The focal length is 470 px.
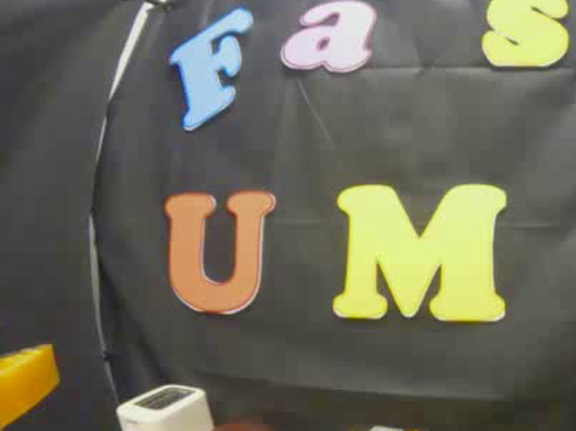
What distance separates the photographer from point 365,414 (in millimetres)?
855

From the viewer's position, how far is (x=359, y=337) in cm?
88.8

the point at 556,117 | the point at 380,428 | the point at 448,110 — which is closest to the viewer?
the point at 380,428

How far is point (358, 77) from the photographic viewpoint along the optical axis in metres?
1.022

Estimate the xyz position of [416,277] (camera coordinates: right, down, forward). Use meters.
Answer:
(0.251, 0.138, 0.860)

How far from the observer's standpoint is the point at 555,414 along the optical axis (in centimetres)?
66.8

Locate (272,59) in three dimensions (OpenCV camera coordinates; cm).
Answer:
(-7.9, -42.5, 109.2)

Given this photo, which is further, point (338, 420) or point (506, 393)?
point (338, 420)

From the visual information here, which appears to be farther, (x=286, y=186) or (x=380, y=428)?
(x=286, y=186)

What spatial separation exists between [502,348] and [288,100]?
0.772m

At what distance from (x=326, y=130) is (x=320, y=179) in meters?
0.128

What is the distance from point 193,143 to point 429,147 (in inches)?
22.85

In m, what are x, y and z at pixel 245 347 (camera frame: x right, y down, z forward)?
(-0.115, 0.314, 0.988)

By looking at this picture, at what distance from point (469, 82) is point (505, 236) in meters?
0.395

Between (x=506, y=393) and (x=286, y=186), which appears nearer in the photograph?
(x=506, y=393)

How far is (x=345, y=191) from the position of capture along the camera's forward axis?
97.2 centimetres

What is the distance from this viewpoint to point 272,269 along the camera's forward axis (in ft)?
3.224

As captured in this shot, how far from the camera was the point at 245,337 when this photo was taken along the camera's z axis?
991 millimetres

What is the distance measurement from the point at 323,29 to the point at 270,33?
0.139 m

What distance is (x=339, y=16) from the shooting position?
108.3cm

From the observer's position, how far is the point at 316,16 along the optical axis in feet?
3.584

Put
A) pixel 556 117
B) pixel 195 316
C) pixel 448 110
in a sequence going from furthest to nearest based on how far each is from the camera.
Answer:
pixel 195 316
pixel 448 110
pixel 556 117

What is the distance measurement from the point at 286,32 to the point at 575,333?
1.038 meters
